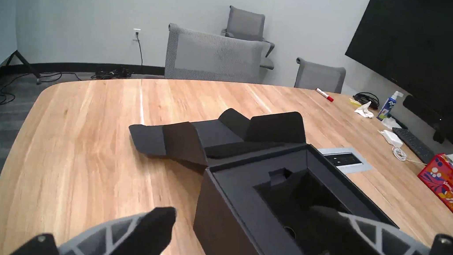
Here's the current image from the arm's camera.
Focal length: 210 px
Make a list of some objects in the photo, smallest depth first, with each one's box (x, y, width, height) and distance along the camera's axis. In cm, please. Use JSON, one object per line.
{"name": "gray mesh chair", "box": [165, 23, 99, 60], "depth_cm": 90.5}
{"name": "black keyboard", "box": [392, 127, 43, 37], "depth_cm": 97.5}
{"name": "spray bottle", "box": [377, 91, 26, 30], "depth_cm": 112.9}
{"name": "crumpled white tissue", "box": [355, 101, 19, 17], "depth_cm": 116.6}
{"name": "crumpled white tissue", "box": [381, 117, 20, 13], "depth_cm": 118.5}
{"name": "gray mesh chair", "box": [294, 57, 52, 36], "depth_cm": 124.2}
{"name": "coiled black cable", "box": [353, 92, 27, 18], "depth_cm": 140.2}
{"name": "gray mesh chair", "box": [222, 6, 53, 64], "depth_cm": 229.7}

